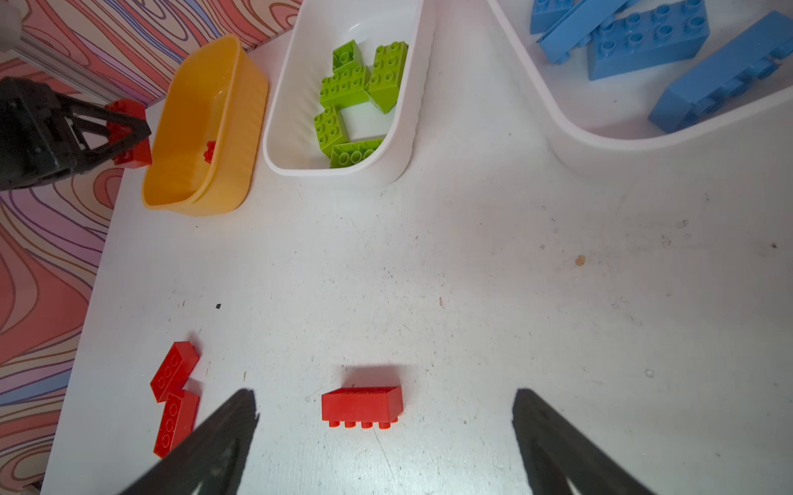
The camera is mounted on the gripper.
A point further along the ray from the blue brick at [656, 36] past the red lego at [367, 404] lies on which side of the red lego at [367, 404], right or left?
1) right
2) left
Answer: 2
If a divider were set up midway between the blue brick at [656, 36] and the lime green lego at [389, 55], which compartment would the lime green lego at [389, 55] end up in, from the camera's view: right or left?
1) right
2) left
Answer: 2
